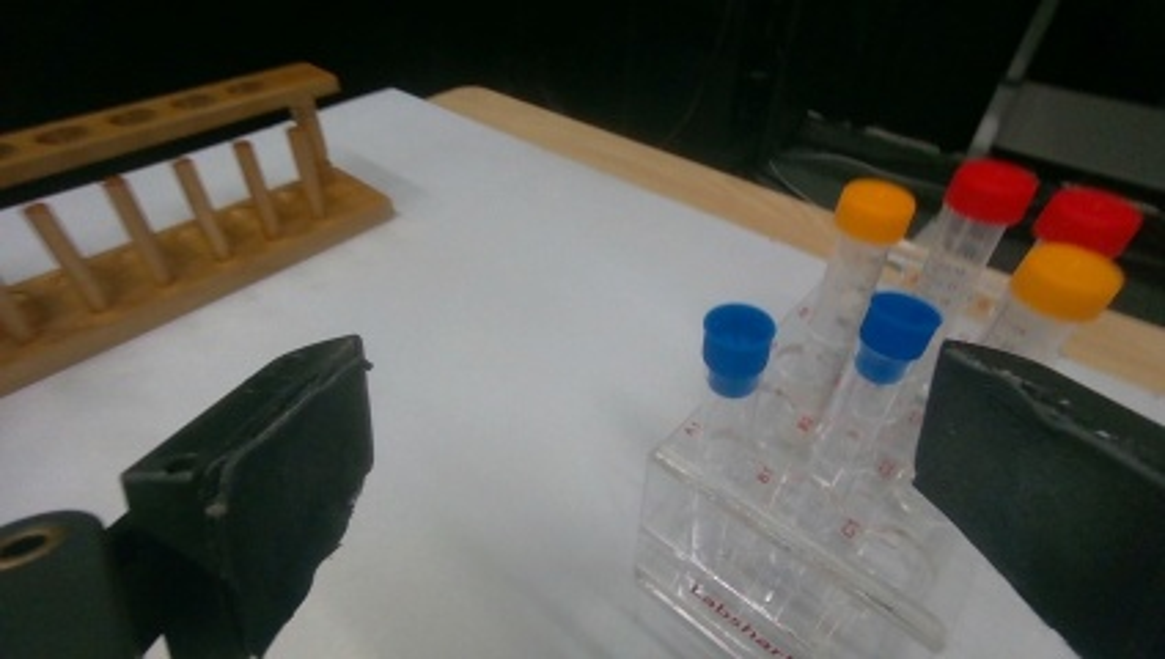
Is the wooden rack at (119,292) on the right-hand or left-hand side of the orange cap at (875,204) in this picture?
Answer: left
Does moving the orange cap at (875,204) to where the wooden rack at (119,292) is mean moving it farther from the camera or closer to the camera?
Answer: farther
Would the orange cap at (875,204) be narrow enough to fit between fingers spread 0.8 cm apart?
Answer: nope
